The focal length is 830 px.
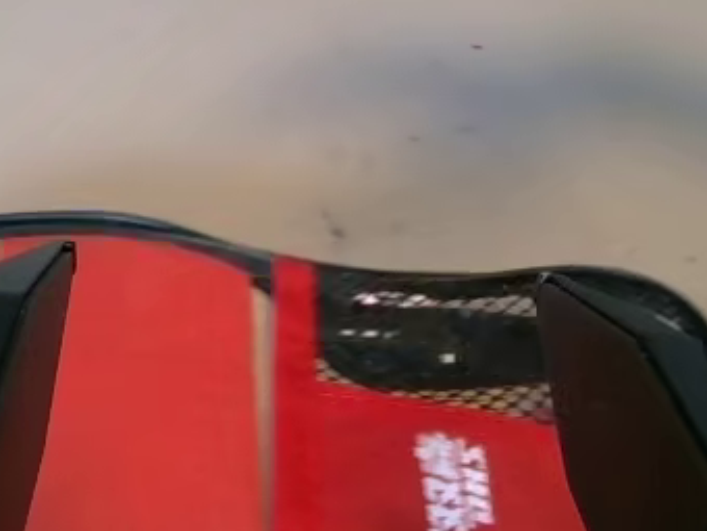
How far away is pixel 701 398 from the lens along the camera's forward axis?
96mm

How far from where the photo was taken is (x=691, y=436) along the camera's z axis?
91 millimetres

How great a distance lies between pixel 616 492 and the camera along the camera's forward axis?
4.13 inches

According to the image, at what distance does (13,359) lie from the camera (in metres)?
0.089

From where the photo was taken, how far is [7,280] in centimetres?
10.1

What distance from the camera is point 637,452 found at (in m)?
0.101

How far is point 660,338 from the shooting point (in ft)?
0.343
